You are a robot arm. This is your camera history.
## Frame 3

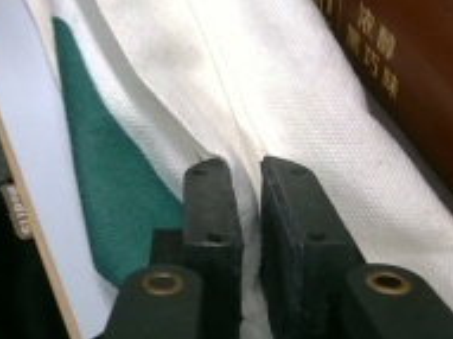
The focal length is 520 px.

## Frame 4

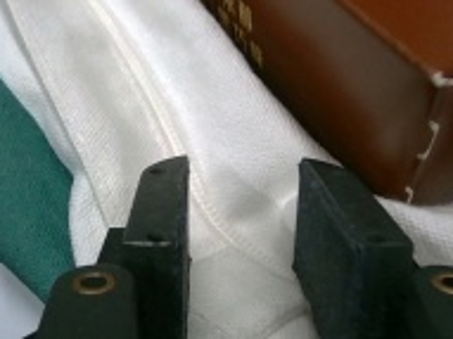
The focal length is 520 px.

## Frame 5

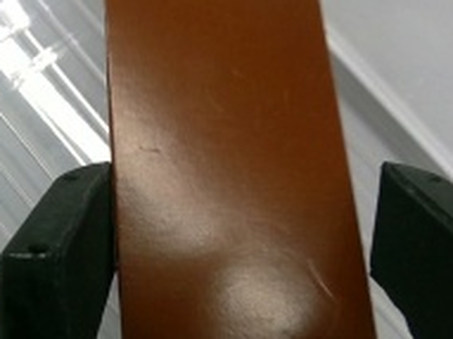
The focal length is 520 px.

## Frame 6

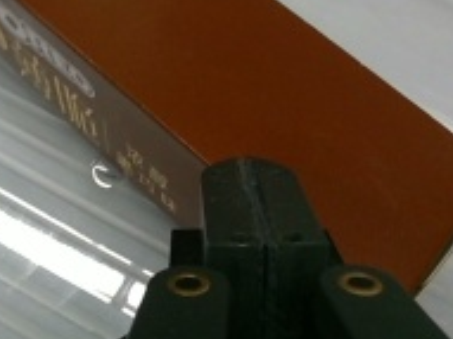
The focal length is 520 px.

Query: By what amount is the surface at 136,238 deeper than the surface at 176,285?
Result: Seen from the camera, the surface at 136,238 lies further off than the surface at 176,285 by about 8.8 cm.
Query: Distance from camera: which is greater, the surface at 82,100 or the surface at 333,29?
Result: Given the surface at 82,100 and the surface at 333,29, the farther one from the lens is the surface at 333,29.
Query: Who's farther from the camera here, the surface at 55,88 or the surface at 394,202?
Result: Between the surface at 55,88 and the surface at 394,202, the one lying at greater depth is the surface at 55,88.
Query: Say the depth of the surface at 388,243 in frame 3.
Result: The camera sees the surface at 388,243 in frame 3 at a depth of 9.6 cm.
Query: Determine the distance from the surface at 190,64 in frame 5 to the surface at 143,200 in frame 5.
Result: The straight-line distance between the surface at 190,64 in frame 5 and the surface at 143,200 in frame 5 is 2.8 cm.
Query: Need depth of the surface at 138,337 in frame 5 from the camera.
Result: The camera is separated from the surface at 138,337 in frame 5 by 8.2 cm.
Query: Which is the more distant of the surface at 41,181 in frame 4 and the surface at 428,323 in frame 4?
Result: Between the surface at 41,181 in frame 4 and the surface at 428,323 in frame 4, the more distant from the lens is the surface at 41,181 in frame 4.
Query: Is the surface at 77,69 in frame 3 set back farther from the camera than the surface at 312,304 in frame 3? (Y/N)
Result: Y
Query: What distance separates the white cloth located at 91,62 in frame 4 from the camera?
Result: The white cloth located at 91,62 in frame 4 lies at roughly 13.2 cm from the camera.
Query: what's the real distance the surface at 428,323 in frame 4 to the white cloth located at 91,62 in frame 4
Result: The distance of the surface at 428,323 in frame 4 from the white cloth located at 91,62 in frame 4 is about 10.1 cm.
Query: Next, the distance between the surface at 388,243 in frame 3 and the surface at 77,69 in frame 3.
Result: The 3D distance between the surface at 388,243 in frame 3 and the surface at 77,69 in frame 3 comes to 8.9 cm.
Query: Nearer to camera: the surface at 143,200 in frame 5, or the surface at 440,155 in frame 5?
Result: Comparing the surface at 143,200 in frame 5 with the surface at 440,155 in frame 5, the nearer to the camera is the surface at 143,200 in frame 5.
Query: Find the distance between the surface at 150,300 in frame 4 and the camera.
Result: From the lens, the surface at 150,300 in frame 4 is about 7.4 cm away.
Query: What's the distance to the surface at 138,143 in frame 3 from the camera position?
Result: In camera coordinates, the surface at 138,143 in frame 3 has a depth of 12.1 cm.
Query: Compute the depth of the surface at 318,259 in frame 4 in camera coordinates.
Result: The estimated depth of the surface at 318,259 in frame 4 from the camera is 8.6 cm.
